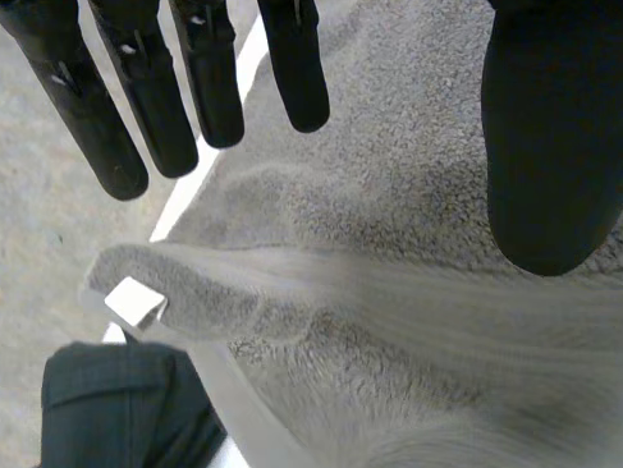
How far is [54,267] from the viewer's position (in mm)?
614

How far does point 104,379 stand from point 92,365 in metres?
0.010

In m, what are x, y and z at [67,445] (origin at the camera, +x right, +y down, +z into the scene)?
(-0.103, 0.090, 0.204)

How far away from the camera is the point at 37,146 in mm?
600

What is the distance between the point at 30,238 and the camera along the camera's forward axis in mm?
599

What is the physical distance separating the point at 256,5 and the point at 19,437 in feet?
2.172

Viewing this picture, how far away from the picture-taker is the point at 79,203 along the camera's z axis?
626 mm

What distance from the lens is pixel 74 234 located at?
2.048ft

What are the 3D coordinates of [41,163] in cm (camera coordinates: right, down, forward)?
(-33.2, -8.7, 60.2)

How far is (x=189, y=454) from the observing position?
0.258 metres

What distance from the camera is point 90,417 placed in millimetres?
211

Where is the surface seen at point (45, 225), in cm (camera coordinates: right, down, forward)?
(-33.0, -1.0, 60.7)

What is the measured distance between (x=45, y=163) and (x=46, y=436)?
48.5 cm

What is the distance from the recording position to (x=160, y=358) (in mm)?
232

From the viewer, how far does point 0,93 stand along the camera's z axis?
1.898 feet

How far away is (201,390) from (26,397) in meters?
0.488
